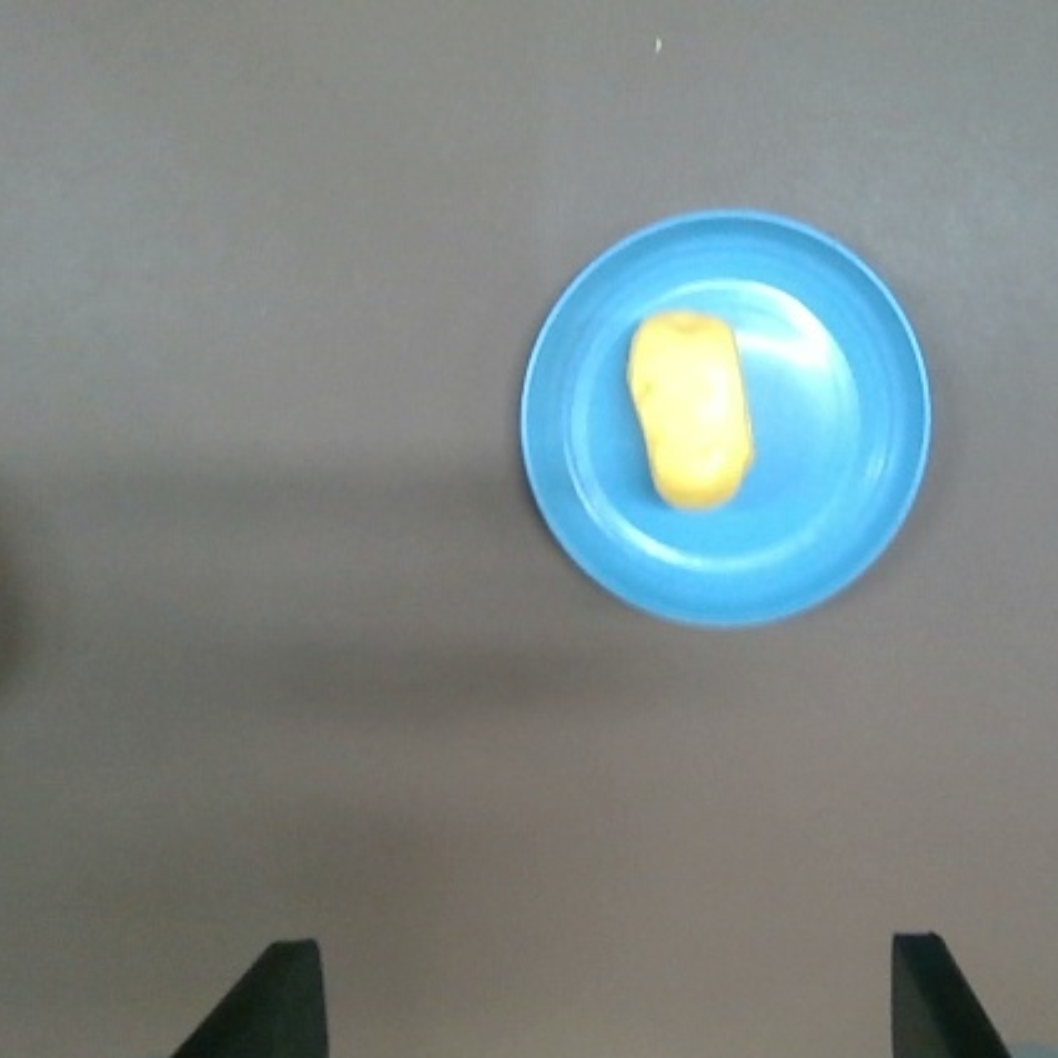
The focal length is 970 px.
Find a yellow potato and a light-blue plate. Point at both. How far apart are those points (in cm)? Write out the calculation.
Yellow potato: at (684, 380), depth ≈ 43.0 cm
Light-blue plate: at (829, 355), depth ≈ 47.0 cm
Gap across the image ≈ 7.4 cm
Depth gap = 47.0 − 43.0 = 4.0 cm
Distance = √(gap across the image² + depth gap²) = √(7.4² + 4.0²) = 8.4 cm
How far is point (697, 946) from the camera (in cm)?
54.9
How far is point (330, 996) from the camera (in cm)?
56.3
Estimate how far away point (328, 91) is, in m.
0.453
